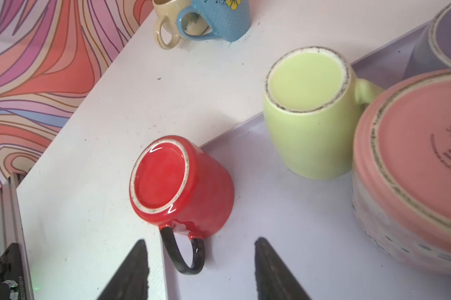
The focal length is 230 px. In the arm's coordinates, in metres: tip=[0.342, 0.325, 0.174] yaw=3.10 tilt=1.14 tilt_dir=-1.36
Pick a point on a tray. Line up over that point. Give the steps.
Tray: at (289, 253)
Spot straight below the gripper: (278, 271)
Error right in the picture: about 0.012 m
Error up in the picture: about 0.014 m
Picture right, in the arm's axes = (cos(yaw), sin(yaw)) = (cos(3.10), sin(3.10)) = (-0.999, 0.042)
Picture up, in the arm's axes = (-sin(yaw), cos(yaw)) = (-0.042, -0.999)
Move = error right * picture right + error up * picture up = 0.012 * (-0.999, 0.042) + 0.014 * (-0.042, -0.999) = (-0.013, -0.013) m
New position = tip + move = (0.342, 0.325) + (-0.013, -0.013) = (0.329, 0.312) m
Distance to move = sqrt((-0.013)^2 + (-0.013)^2) = 0.018 m
Lined up before moving (within 0.02 m)? 0.018 < 0.02, so yes
